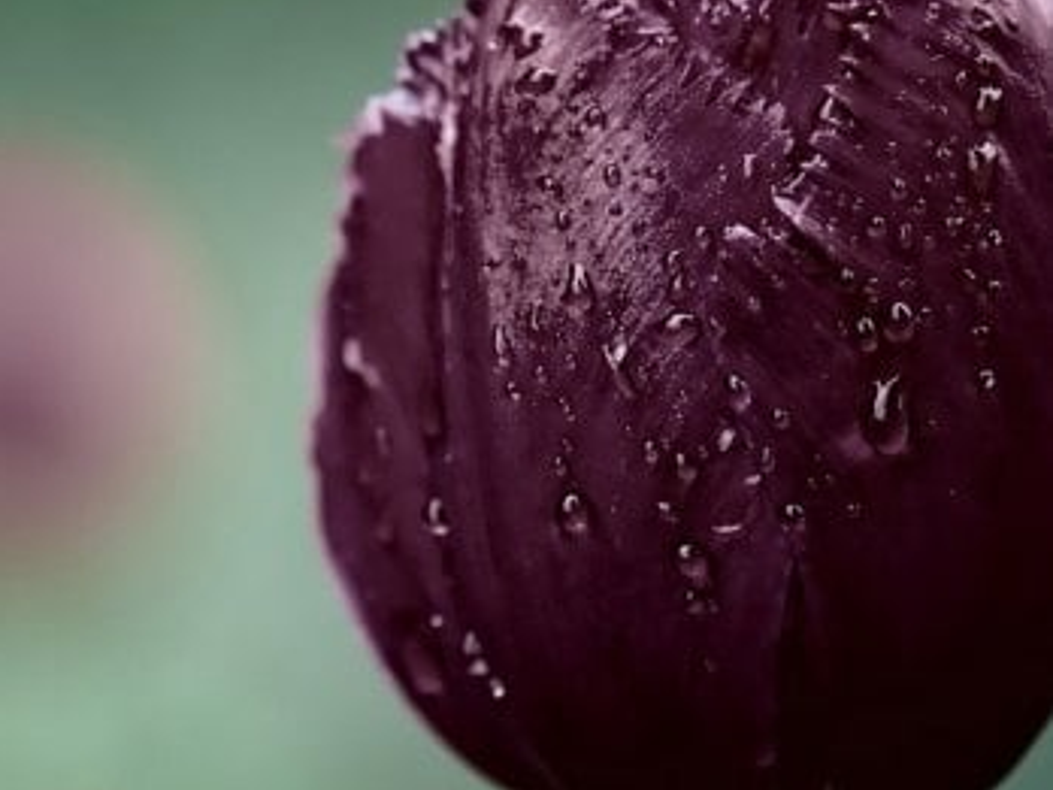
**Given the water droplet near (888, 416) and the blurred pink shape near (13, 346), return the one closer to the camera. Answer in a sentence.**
Of the water droplet near (888, 416) and the blurred pink shape near (13, 346), the camera is closer to the water droplet.

